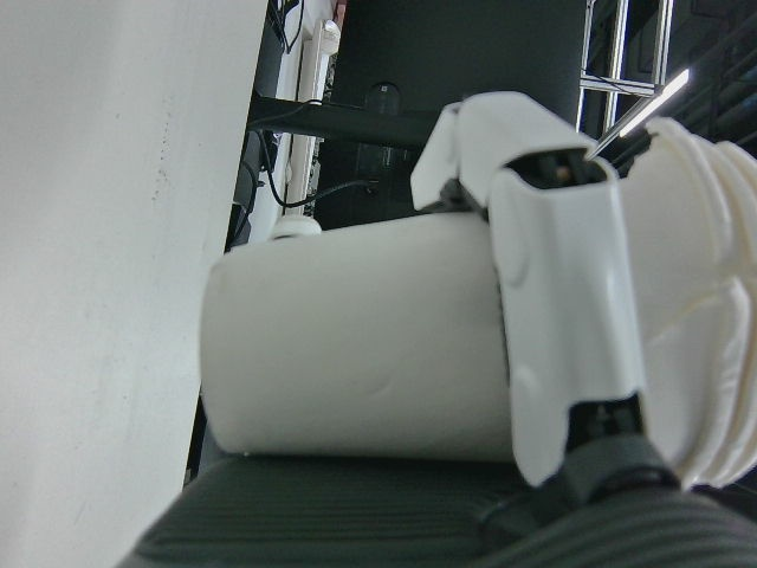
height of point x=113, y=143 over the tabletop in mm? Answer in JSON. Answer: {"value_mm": 0}
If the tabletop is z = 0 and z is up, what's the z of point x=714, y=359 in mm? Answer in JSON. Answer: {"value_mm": 202}
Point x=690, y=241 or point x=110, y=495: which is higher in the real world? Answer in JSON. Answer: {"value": "point x=690, y=241"}
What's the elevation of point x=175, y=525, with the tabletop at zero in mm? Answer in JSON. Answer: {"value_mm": 125}
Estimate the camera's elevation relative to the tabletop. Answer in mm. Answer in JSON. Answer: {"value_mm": 153}
